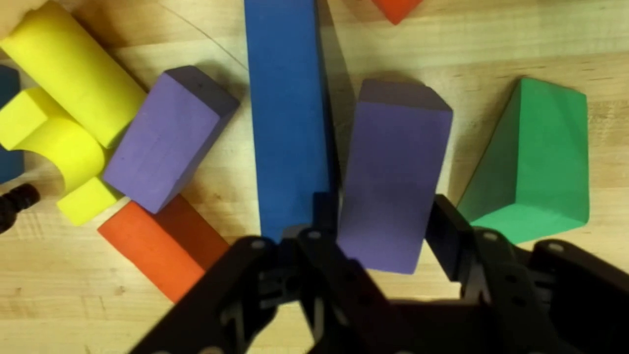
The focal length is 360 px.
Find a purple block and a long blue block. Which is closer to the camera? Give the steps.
Purple block: pixel (403, 119), depth: about 13.8 cm
Long blue block: pixel (293, 136), depth: about 17.7 cm
Compare the depths: 13.8 < 17.7
Closer: purple block
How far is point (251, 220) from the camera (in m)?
0.252
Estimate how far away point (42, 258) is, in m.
0.286
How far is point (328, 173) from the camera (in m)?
0.176
